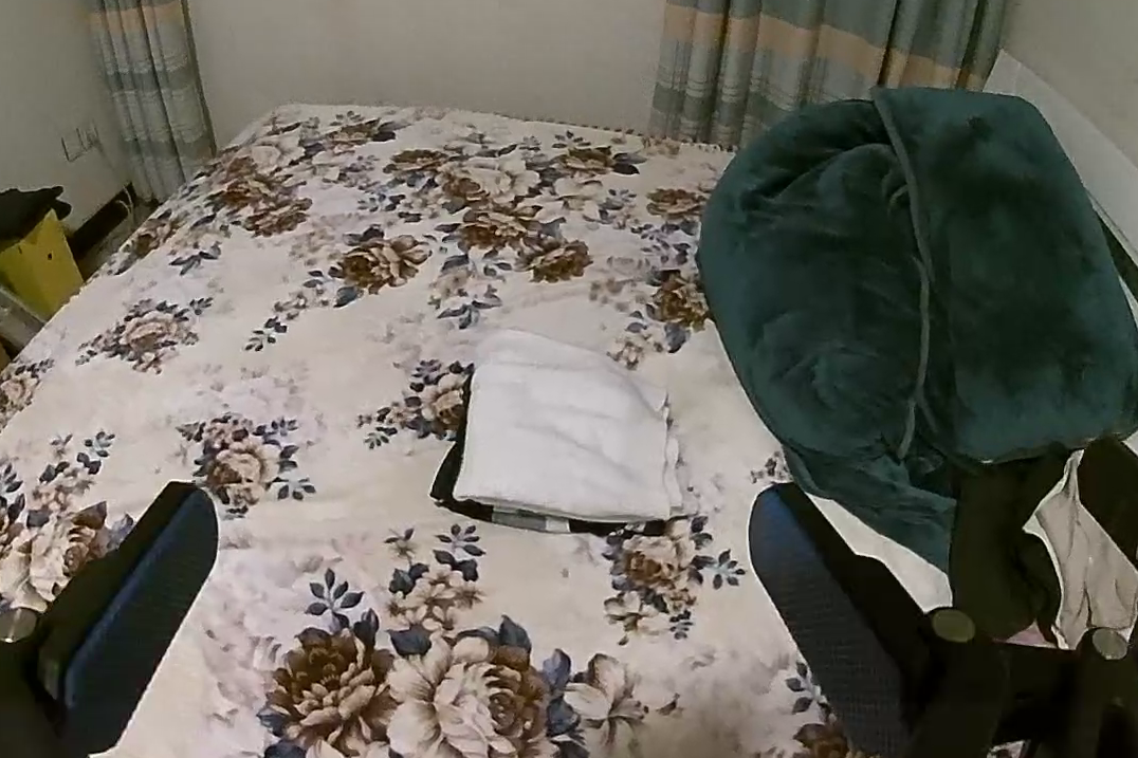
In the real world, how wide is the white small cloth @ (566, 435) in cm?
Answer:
25.8cm
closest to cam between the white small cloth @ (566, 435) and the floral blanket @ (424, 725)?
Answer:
The floral blanket
